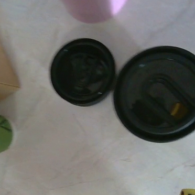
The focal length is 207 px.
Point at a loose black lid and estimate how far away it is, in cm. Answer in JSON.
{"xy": [83, 71], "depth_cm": 29.3}
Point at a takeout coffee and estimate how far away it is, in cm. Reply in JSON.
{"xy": [163, 93], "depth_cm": 18.1}
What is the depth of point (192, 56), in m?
0.171
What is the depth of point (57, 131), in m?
0.340
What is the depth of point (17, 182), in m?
0.369
